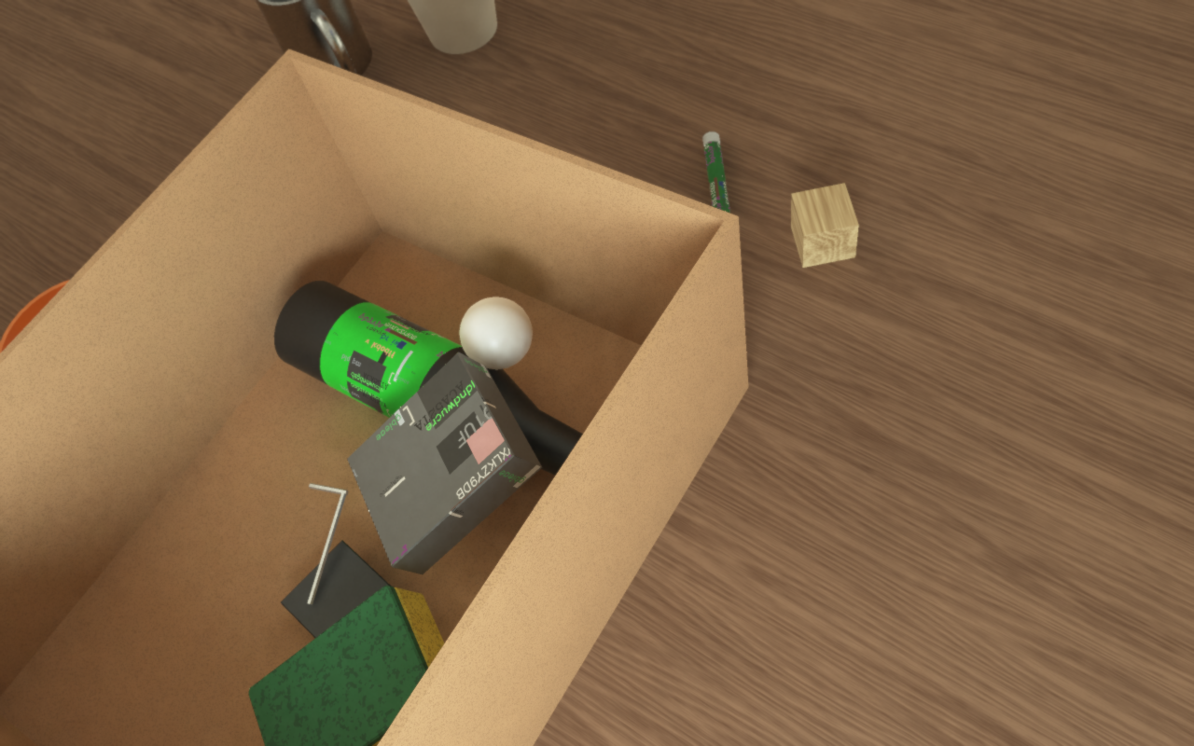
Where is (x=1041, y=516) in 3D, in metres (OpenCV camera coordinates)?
(0.248, 0.080, 0.581)

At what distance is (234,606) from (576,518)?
0.27m

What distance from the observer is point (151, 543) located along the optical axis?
2.155ft

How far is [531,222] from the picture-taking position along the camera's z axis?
24.35 inches

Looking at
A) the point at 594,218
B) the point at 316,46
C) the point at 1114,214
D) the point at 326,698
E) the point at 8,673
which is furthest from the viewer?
the point at 316,46

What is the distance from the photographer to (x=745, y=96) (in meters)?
0.77

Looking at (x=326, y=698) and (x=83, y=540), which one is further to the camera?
(x=83, y=540)

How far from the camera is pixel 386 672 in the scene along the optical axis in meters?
0.52

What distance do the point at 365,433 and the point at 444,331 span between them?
0.287ft

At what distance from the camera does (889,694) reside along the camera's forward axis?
54.6 centimetres

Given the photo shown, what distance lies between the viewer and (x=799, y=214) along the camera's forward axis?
668 millimetres

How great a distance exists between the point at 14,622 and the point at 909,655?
1.670ft

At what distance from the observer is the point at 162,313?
610 mm

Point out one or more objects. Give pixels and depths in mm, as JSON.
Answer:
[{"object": "sponge", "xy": [350, 675], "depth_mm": 532}, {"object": "cube", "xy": [824, 225], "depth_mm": 661}]

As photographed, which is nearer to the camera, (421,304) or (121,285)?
(121,285)

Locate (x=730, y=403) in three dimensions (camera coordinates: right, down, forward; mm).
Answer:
(81, 18, 630)

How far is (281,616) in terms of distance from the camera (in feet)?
2.03

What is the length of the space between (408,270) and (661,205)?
268mm
